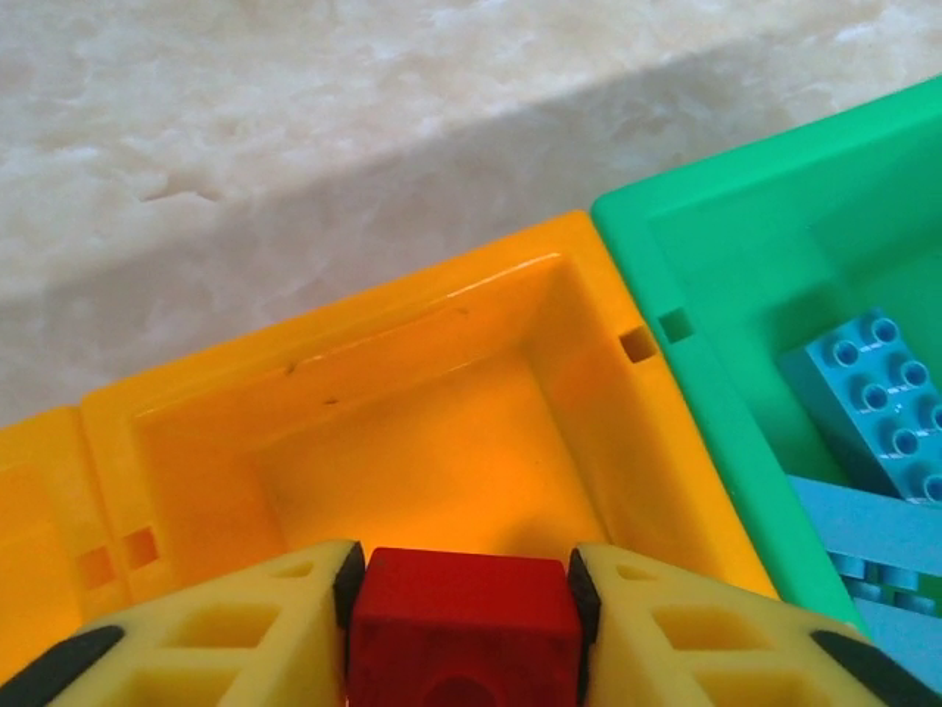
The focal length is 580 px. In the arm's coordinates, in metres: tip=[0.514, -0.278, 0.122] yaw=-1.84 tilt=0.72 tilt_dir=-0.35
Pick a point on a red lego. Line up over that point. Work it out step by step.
Red lego: at (452, 629)
Going straight down, the gripper lands at: (466, 569)
Error right in the image ≈ -0.003 m
Error up in the image ≈ -0.006 m
Image right, in the arm's axes = (cos(yaw), sin(yaw)) = (cos(-1.84), sin(-1.84)) = (-0.266, -0.964)
Image up, in the arm's axes = (-sin(yaw), cos(yaw)) = (0.964, -0.266)
Move = error right × image right + error up × image up = -0.003 × (-0.266, -0.964) + (-0.006) × (0.964, -0.266) = (-0.005, 0.004) m
New position = tip + move = (0.514, -0.278) + (-0.005, 0.004) = (0.509, -0.274) m
Distance to move = √((-0.005)² + 0.004²) = 0.006 m
Lined up already (within 0.02 m)? 0.006 < 0.02, so yes
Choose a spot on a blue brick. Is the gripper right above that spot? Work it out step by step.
Blue brick: at (872, 398)
Going straight down, the gripper lands at: (466, 569)
Error right in the image ≈ 0.138 m
Error up in the image ≈ 0.045 m
Image right, in the arm's axes = (cos(yaw), sin(yaw)) = (cos(-1.84), sin(-1.84)) = (-0.266, -0.964)
Image up, in the arm's axes = (-sin(yaw), cos(yaw)) = (0.964, -0.266)
Move = error right × image right + error up × image up = 0.138 × (-0.266, -0.964) + 0.045 × (0.964, -0.266) = (0.007, -0.145) m
New position = tip + move = (0.514, -0.278) + (0.007, -0.145) = (0.521, -0.423) m
Distance to move = √(0.007² + (-0.145)²) = 0.145 m
Lined up (within 0.02 m)? 0.145 ≥ 0.02, so no
